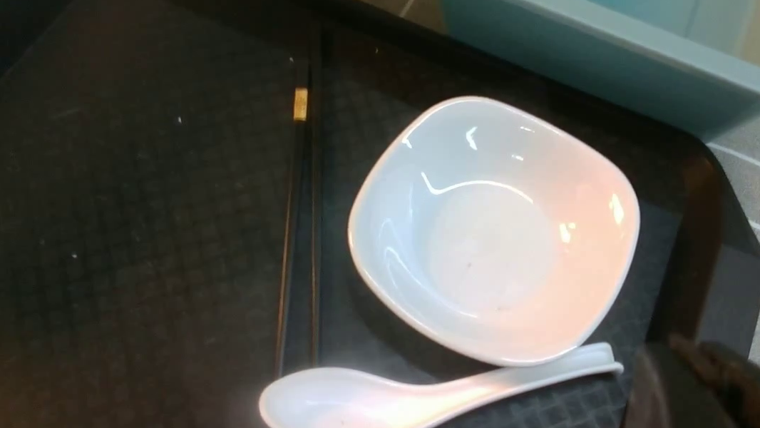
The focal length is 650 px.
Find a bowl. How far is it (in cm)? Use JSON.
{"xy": [497, 217], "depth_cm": 33.4}
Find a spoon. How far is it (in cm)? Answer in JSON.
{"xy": [341, 409], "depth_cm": 27.5}
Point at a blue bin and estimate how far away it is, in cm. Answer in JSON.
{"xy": [601, 26], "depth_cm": 28.6}
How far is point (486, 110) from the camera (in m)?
0.333
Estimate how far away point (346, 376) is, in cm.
28.4
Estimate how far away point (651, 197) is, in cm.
35.2
